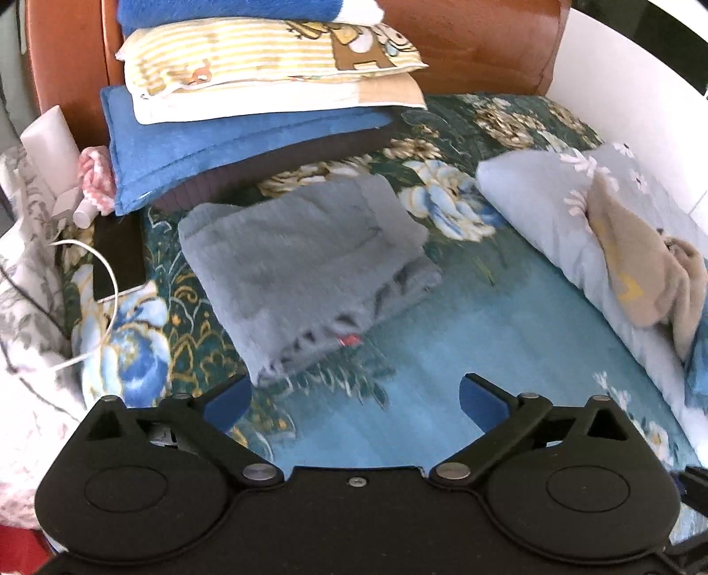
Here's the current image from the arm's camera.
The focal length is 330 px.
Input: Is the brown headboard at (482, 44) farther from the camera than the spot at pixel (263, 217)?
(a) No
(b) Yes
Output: b
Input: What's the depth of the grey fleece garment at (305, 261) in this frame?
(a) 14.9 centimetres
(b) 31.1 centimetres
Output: b
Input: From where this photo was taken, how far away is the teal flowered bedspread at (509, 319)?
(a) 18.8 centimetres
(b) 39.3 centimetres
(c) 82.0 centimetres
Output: b
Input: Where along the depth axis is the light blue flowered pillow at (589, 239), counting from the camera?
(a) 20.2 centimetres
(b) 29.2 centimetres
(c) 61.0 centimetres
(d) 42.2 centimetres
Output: d
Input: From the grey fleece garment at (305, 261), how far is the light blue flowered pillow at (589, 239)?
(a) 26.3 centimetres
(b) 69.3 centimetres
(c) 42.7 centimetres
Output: c
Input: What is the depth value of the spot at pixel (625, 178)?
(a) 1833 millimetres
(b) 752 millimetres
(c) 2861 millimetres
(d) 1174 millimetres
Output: b
